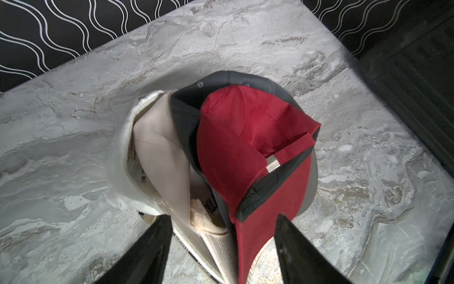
Compared with the jaws, the cream cap at 152,137 is off to the left.
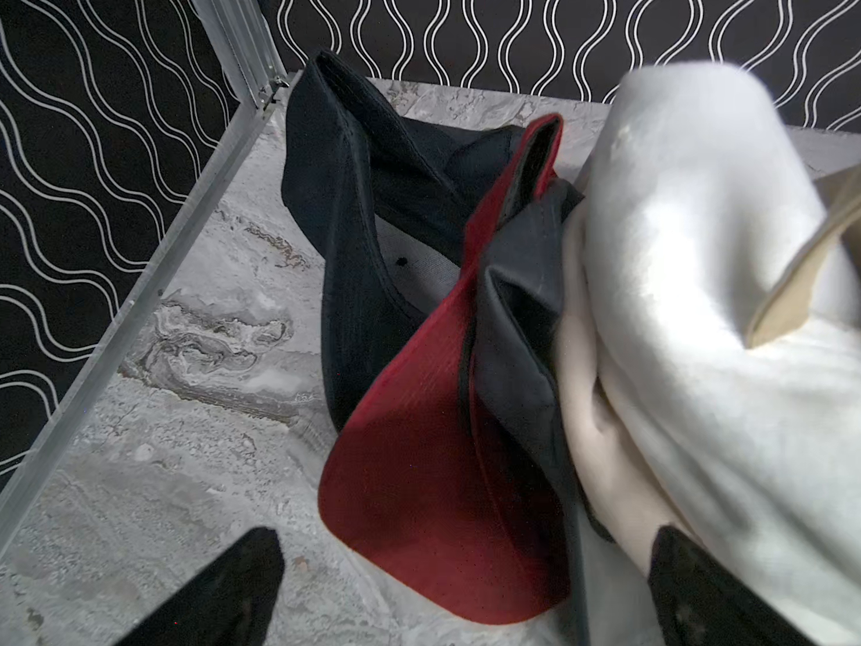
Compared with the jaws, the navy cap at 351,211 is off to the left.
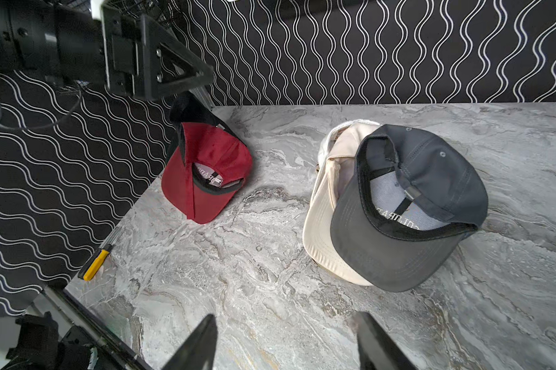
Compared with the jaws, the cream cap at 325,209 is off to the right.
